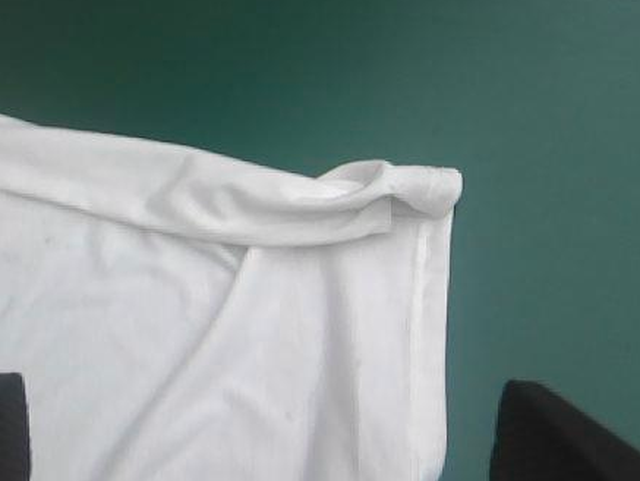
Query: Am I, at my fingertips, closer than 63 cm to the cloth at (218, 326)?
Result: Yes.
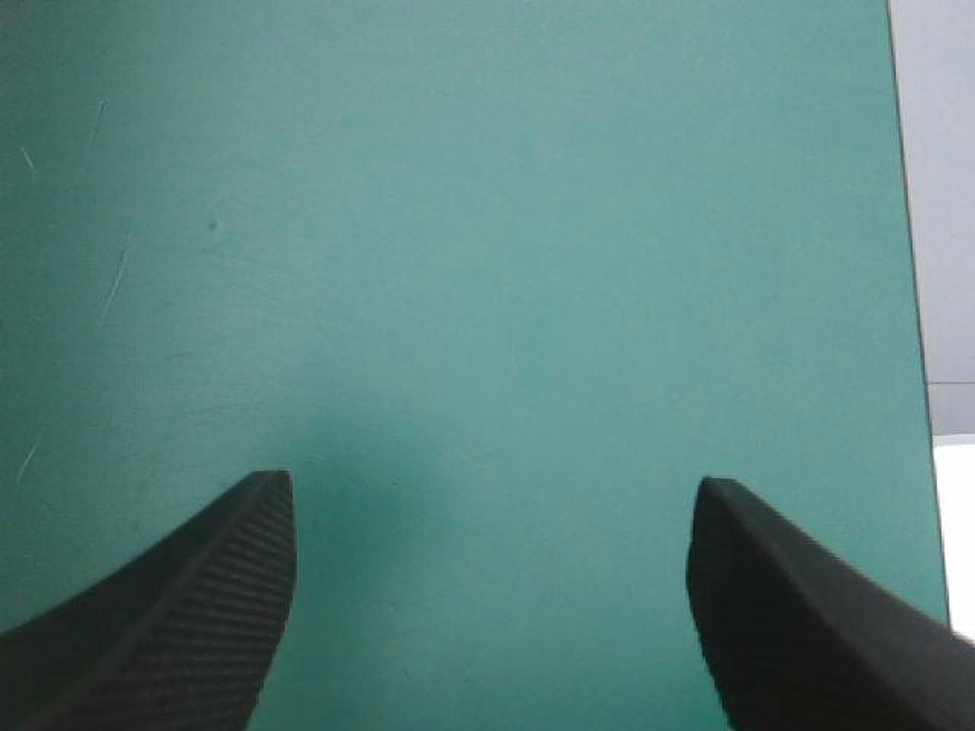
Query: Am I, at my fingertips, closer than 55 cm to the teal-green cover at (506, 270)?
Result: Yes.
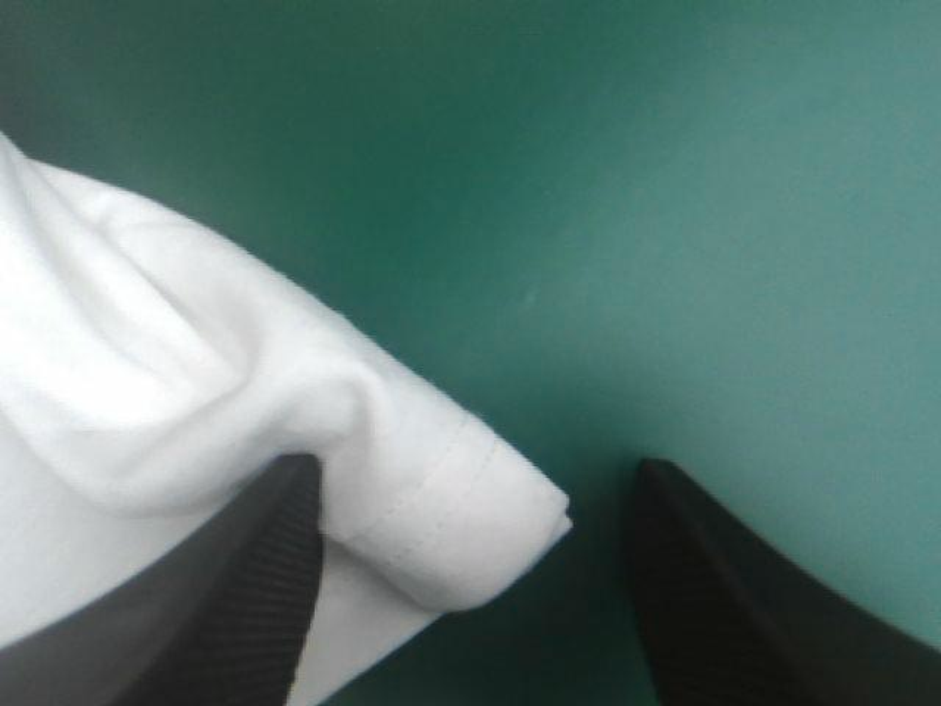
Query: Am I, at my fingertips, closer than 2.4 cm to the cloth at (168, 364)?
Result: No.
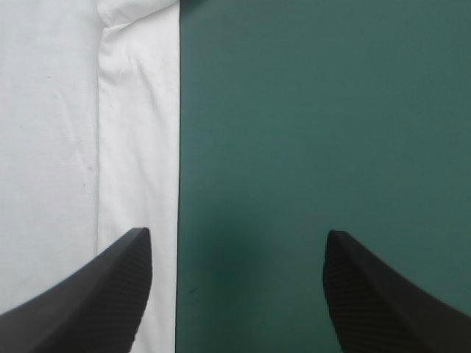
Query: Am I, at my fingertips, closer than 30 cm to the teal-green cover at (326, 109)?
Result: Yes.
